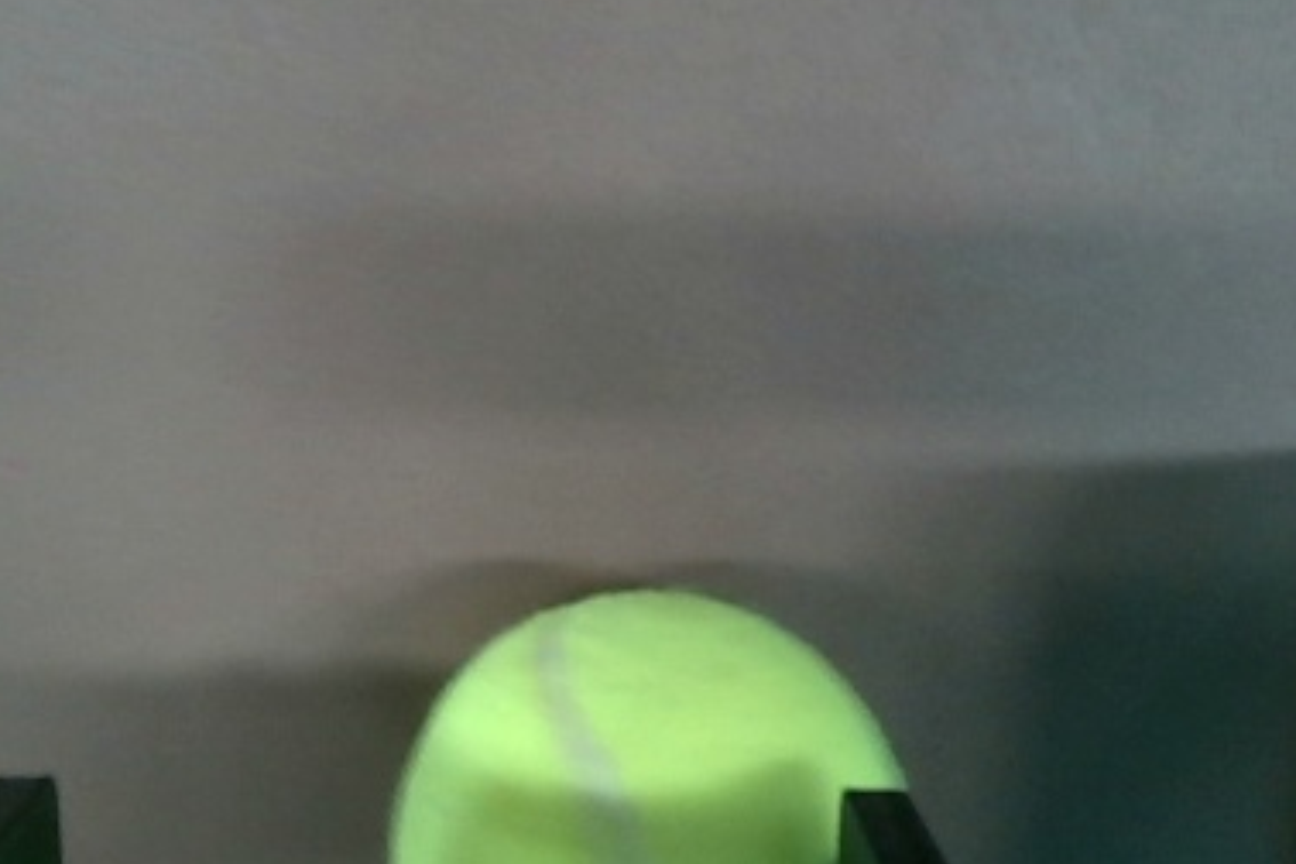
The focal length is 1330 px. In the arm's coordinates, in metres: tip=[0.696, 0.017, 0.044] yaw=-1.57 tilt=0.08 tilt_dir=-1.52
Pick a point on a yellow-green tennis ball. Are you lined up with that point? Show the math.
Yellow-green tennis ball: at (618, 807)
Where the gripper would land: (456, 775)
Offset right in the picture ≈ 0.020 m
Offset up in the picture ≈ -0.001 m
Picture right, in the arm's axes = (cos(yaw), sin(yaw)) = (cos(-1.57), sin(-1.57)) = (0.001, -1.000)
Picture up, in the arm's axes = (-sin(yaw), cos(yaw)) = (1.000, 0.001)
Move = offset right · picture right + offset up · picture up = 0.020 · (0.001, -1.000) + (-0.001) · (1.000, 0.001) = (-0.001, -0.020) m
Goal = tip + move = (0.696, 0.017) + (-0.001, -0.020) = (0.695, -0.003) m
Distance to move = √((-0.001)² + (-0.020)²) = 0.02002 m
Lined up (within 0.02 m)? 0.02002 ≥ 0.02, so no
